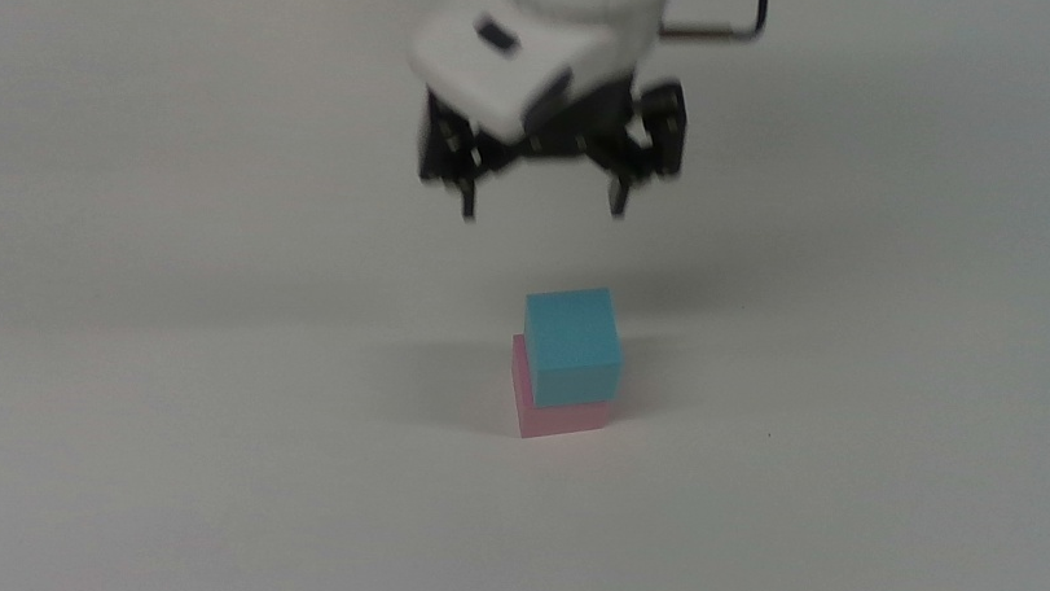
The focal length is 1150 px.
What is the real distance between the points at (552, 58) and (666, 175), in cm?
18.0
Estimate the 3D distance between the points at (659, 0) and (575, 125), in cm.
8.4
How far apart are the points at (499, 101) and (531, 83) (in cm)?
1.6
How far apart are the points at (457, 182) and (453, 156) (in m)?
0.015
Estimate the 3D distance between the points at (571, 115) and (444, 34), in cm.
9.1
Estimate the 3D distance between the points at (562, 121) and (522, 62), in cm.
8.0
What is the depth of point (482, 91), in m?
0.504
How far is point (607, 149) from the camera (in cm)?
63.8
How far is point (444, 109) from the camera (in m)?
0.610
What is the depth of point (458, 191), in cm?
67.9
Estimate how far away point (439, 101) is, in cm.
61.3
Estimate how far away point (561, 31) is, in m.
0.505
